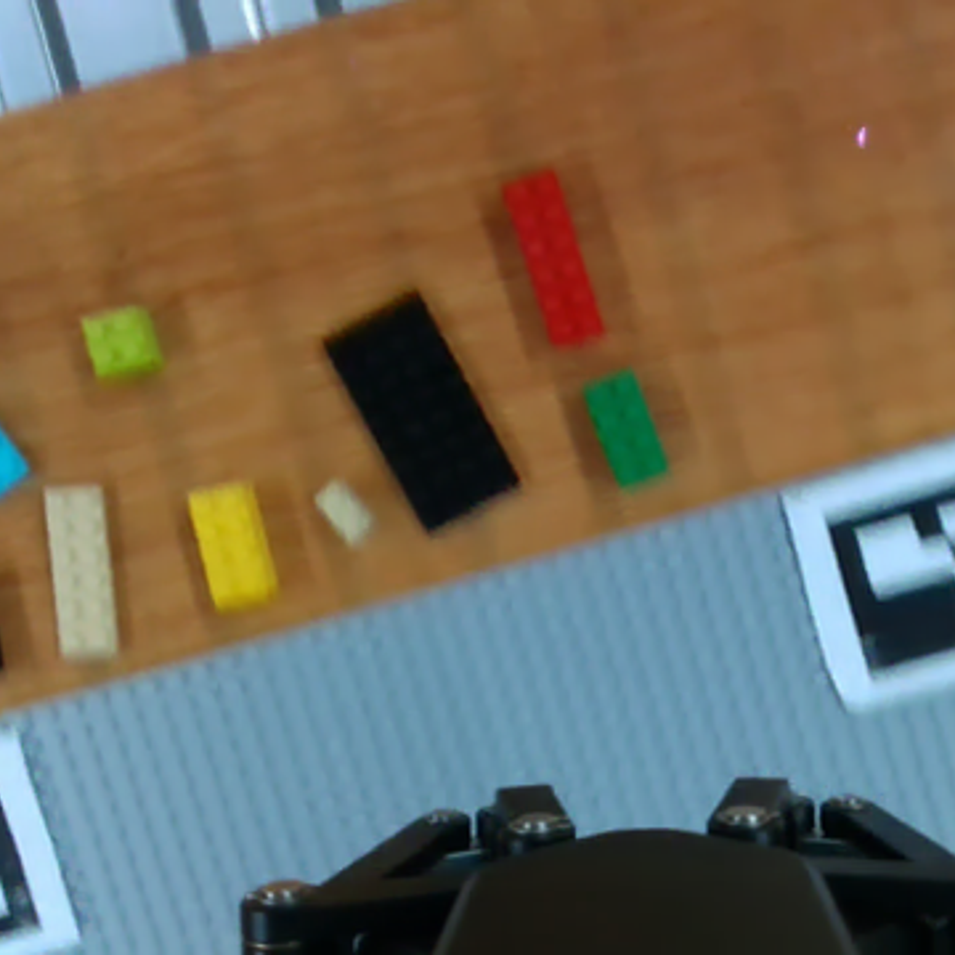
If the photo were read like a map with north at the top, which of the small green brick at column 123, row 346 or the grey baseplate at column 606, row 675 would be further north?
The small green brick
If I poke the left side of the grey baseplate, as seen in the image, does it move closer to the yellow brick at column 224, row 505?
No
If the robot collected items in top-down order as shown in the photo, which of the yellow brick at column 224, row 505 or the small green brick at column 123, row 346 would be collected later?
The yellow brick
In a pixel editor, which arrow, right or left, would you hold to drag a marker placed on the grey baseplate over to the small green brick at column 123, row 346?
Left
